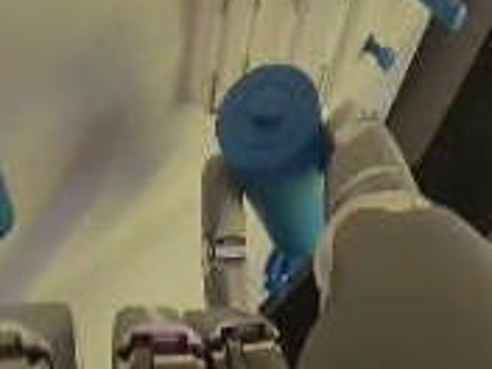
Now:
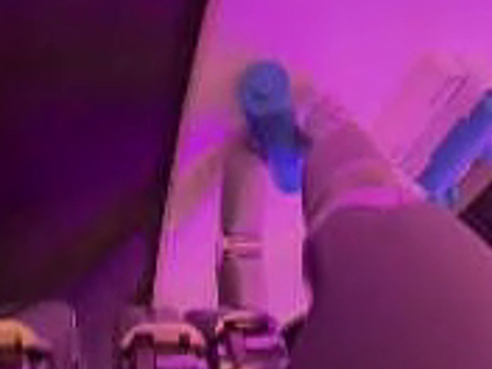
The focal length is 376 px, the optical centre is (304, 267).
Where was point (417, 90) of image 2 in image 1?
out of view
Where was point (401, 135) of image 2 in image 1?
[208, 62]
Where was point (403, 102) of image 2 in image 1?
[197, 21]
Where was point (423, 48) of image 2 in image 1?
out of view
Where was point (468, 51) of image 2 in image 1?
out of view
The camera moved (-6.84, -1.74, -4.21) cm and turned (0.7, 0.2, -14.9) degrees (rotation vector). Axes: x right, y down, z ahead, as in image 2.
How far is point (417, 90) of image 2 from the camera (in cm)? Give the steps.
Match in image 1: out of view, so can't triangulate
Depth by eye ≈ 16.5 cm
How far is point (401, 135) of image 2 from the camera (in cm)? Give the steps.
Match in image 1: (208, 62)
Lens distortion: too large to triangulate
Depth by eye ≈ 17.9 cm
